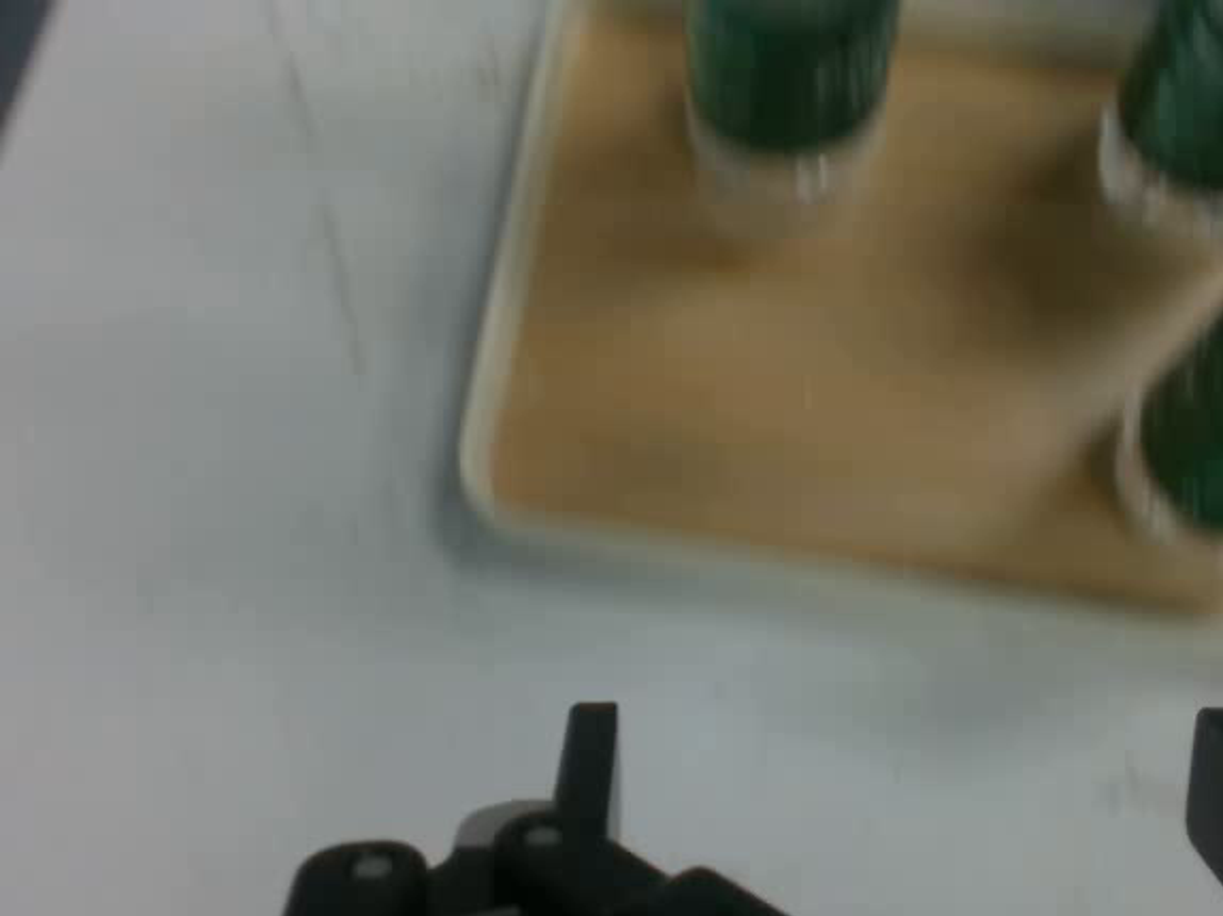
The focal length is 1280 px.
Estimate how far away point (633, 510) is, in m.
0.374
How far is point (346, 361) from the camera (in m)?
0.394
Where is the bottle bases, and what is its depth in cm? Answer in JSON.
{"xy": [789, 86], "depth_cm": 32.5}
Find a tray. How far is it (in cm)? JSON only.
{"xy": [855, 403], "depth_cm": 38.2}
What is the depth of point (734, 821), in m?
0.350
